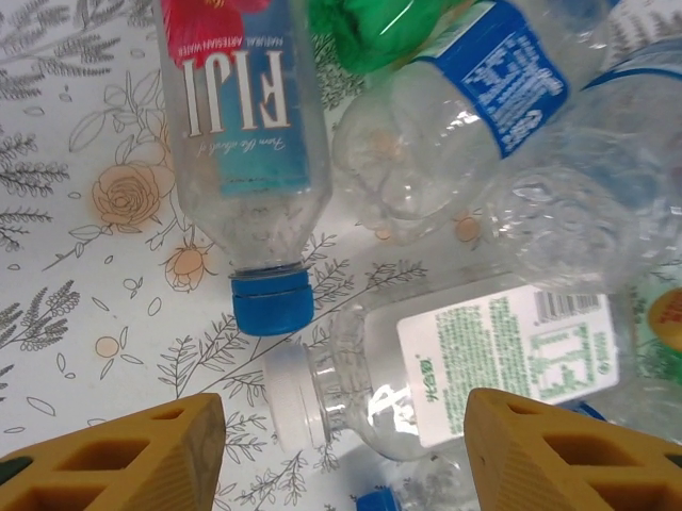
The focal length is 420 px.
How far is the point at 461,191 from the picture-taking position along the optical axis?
6.08 inches

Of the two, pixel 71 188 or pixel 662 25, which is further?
pixel 662 25

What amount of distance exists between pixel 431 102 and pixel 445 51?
0.068 ft

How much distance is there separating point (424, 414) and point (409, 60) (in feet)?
0.45

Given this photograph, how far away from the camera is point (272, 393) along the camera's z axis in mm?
157

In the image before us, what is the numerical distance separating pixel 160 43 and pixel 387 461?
0.20m

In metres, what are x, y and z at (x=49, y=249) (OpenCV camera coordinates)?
(-0.119, -0.003, 0.173)

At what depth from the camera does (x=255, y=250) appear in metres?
0.15

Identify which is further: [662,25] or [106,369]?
[662,25]

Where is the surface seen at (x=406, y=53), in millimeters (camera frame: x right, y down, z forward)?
(28, -81, 166)

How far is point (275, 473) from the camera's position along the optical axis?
7.57 inches

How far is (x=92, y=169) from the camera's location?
6.89 inches

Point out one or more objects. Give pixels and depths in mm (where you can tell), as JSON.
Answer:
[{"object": "small blue cap", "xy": [373, 498]}, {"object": "floral tablecloth", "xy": [64, 245], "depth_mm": 174}, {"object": "green plastic bottle", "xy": [368, 26], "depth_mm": 156}]

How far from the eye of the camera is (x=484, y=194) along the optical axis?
160 millimetres

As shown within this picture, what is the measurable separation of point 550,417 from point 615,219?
102 mm

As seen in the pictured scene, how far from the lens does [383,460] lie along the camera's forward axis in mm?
202

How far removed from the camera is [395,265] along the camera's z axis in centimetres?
20.1

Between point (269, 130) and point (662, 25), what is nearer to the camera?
point (269, 130)
